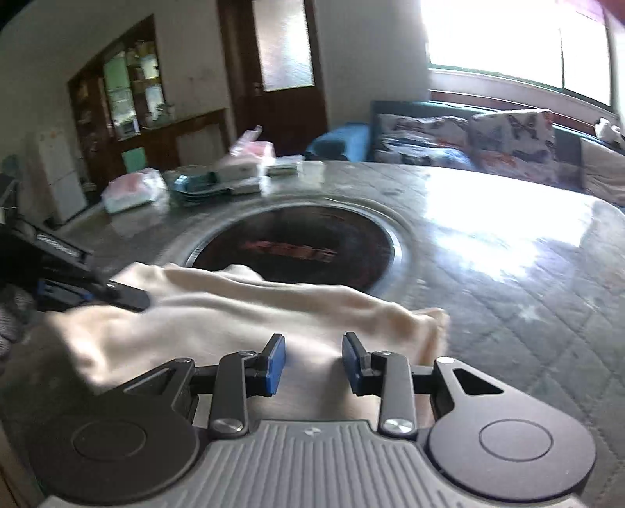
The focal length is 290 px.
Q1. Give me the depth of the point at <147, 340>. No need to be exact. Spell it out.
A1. Eighteen centimetres

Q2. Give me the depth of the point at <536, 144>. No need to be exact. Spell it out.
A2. One hundred thirty-two centimetres

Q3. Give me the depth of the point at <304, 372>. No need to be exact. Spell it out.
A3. Fourteen centimetres

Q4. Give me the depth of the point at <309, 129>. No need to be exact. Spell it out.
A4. Two hundred thirty centimetres

